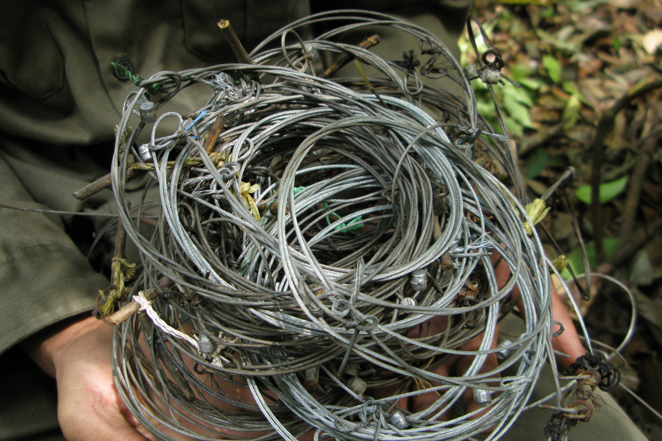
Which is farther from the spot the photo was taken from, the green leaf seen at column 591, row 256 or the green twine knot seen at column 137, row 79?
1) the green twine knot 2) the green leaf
2) the green leaf
